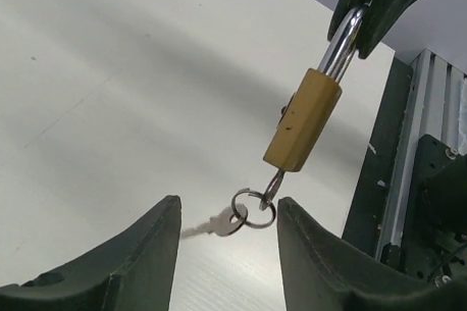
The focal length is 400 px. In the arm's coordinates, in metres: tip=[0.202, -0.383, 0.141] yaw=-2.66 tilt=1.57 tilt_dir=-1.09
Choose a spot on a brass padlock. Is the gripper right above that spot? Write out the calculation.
Brass padlock: pixel (306, 116)
Going straight down, the gripper lands at: (226, 205)
Error right in the picture ~ 0.006 m
Error up in the picture ~ 0.003 m
Picture right, in the arm's axes = (cos(yaw), sin(yaw)) = (cos(-2.66), sin(-2.66)) = (-0.886, -0.463)
Picture up, in the arm's axes = (-sin(yaw), cos(yaw)) = (0.463, -0.886)
Move = error right * picture right + error up * picture up = 0.006 * (-0.886, -0.463) + 0.003 * (0.463, -0.886) = (-0.004, -0.005) m
New position = tip + move = (0.202, -0.383) + (-0.004, -0.005) = (0.198, -0.388) m
Distance to move = sqrt((-0.004)**2 + (-0.005)**2) = 0.006 m
Lined up (within 0.02 m)? 0.006 < 0.02, so yes
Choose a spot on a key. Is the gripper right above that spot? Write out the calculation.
Key: pixel (224, 223)
Going straight down, the gripper lands at: (226, 205)
Error right in the picture ~ 0.046 m
Error up in the picture ~ 0.070 m, after correcting for the viewing angle (in raw pixels, the point is below the landing spot)
Picture right, in the arm's axes = (cos(yaw), sin(yaw)) = (cos(-2.66), sin(-2.66)) = (-0.886, -0.463)
Picture up, in the arm's axes = (-sin(yaw), cos(yaw)) = (0.463, -0.886)
Move = error right * picture right + error up * picture up = 0.046 * (-0.886, -0.463) + 0.070 * (0.463, -0.886) = (-0.008, -0.083) m
New position = tip + move = (0.202, -0.383) + (-0.008, -0.083) = (0.194, -0.466) m
Distance to move = sqrt((-0.008)**2 + (-0.083)**2) = 0.083 m
Lined up (within 0.02 m)? 0.083 >= 0.02, so no
